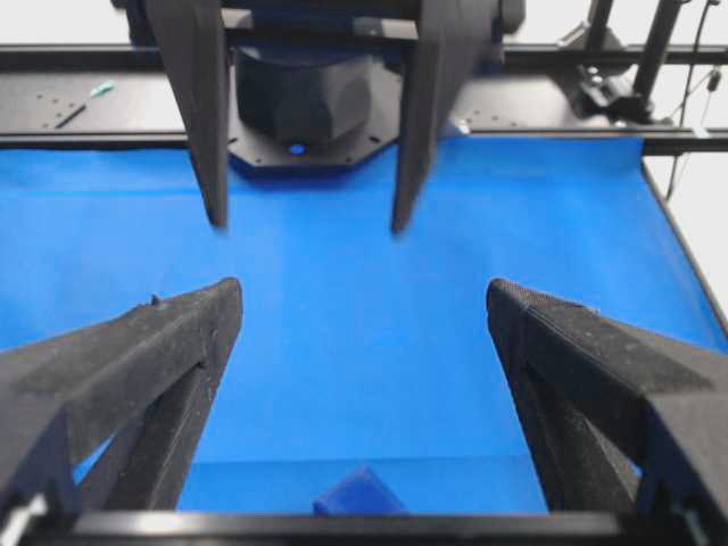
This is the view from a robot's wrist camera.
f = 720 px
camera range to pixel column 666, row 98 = 0.752 meters.
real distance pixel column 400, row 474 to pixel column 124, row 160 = 0.372 meters.
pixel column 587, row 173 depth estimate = 0.645 meters.
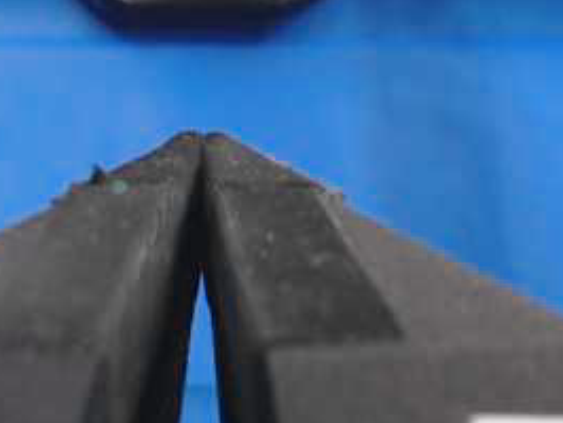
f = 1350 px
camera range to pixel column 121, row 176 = 0.142 meters.
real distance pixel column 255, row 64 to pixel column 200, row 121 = 0.063 meters.
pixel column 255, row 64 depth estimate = 0.712 meters.
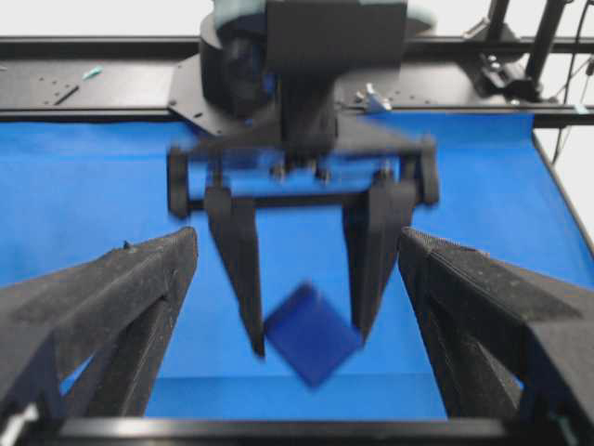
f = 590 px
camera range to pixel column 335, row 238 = 0.538 meters.
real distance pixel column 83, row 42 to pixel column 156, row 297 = 0.701 meters.
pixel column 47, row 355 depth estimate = 0.090 meters.
